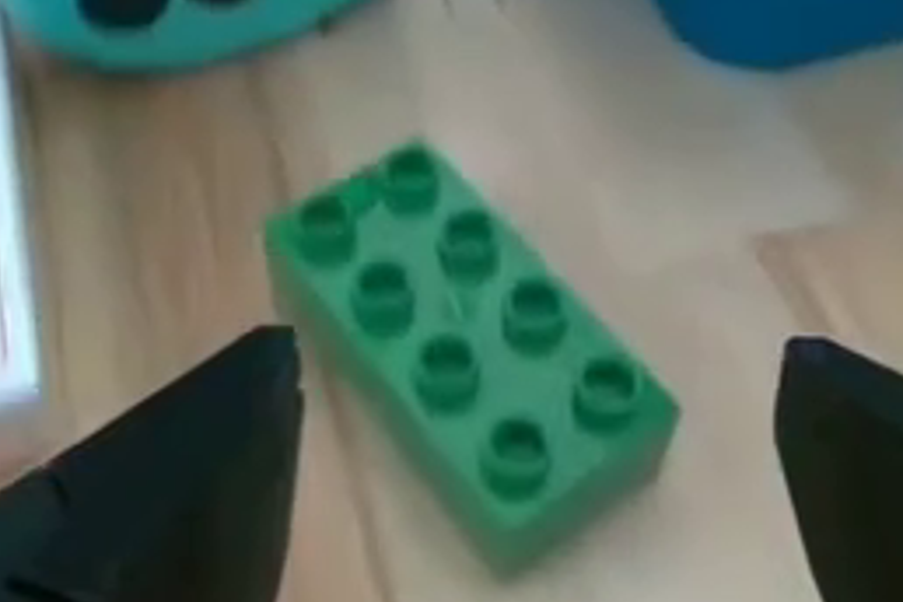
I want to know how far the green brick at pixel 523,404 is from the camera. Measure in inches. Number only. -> 6.4
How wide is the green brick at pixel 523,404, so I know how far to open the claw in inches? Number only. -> 1.3
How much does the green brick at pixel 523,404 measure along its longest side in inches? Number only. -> 2.5
